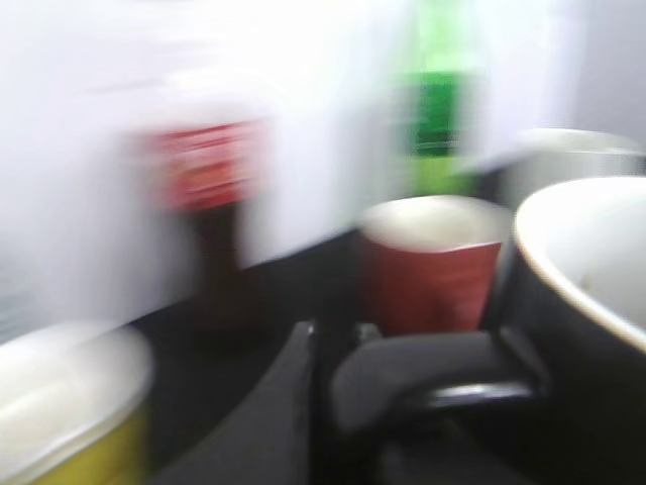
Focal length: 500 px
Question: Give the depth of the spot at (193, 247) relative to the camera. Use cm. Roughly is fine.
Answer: 31 cm

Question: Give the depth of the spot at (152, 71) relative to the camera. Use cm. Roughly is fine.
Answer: 33 cm

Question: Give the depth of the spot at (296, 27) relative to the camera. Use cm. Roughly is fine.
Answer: 40 cm

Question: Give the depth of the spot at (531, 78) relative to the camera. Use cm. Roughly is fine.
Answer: 69 cm

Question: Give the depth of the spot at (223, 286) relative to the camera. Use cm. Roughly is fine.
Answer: 31 cm

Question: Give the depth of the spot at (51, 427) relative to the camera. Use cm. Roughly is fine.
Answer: 19 cm

